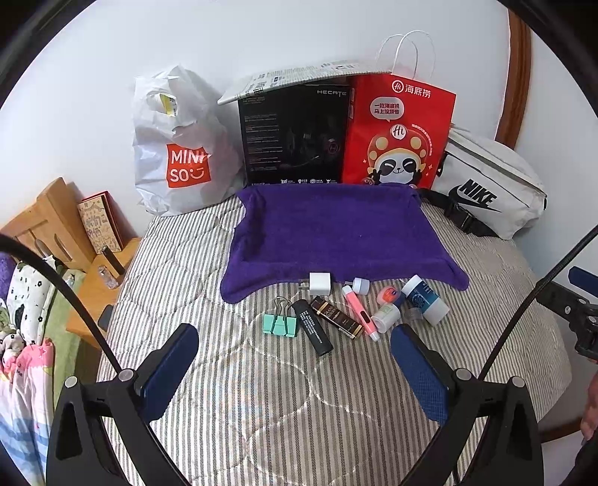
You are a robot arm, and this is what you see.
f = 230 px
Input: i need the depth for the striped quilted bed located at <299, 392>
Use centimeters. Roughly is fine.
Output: about 23 centimeters
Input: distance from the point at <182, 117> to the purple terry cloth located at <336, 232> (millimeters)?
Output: about 323 millimeters
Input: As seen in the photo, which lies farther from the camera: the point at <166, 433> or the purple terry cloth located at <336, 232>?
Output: the purple terry cloth located at <336, 232>
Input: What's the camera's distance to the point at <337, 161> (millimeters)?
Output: about 450 millimeters
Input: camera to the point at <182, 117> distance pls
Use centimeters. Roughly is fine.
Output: about 27 centimeters
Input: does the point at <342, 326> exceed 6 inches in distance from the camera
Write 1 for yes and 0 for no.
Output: 1
